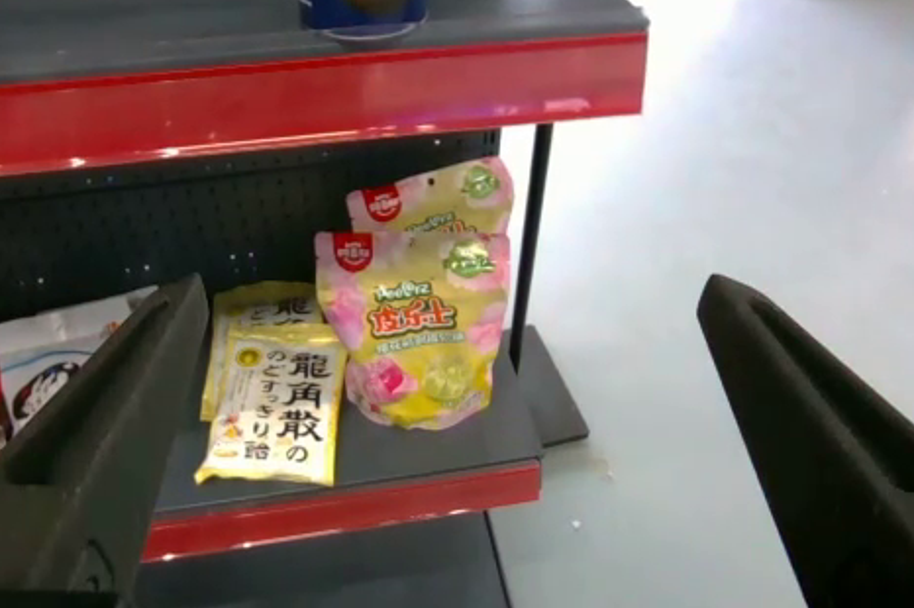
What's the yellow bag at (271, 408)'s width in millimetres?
Something like 118 mm.
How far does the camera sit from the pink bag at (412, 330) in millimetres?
It's roughly 595 mm from the lens.
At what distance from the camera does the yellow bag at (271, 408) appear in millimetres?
Roughly 652 mm.
